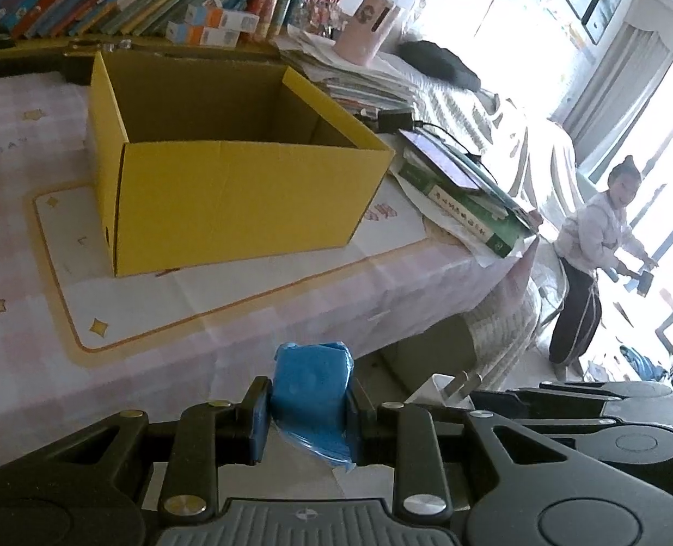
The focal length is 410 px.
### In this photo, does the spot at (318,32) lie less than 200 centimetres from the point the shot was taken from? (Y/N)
Y.

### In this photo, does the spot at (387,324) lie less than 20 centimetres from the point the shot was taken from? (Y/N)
N.

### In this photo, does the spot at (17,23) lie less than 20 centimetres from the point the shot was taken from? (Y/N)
N.

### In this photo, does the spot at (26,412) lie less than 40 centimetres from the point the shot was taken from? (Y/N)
Y.

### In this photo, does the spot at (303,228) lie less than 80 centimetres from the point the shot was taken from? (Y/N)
Y.

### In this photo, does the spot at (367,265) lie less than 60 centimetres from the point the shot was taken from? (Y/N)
Y.

